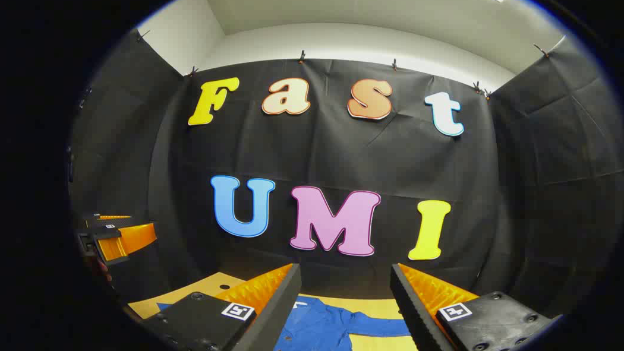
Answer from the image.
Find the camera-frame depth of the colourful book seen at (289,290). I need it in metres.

not visible

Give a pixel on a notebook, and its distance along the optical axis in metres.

not in frame

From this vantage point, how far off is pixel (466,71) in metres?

around 0.700 m

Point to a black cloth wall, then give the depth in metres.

(345,158), 0.745 m

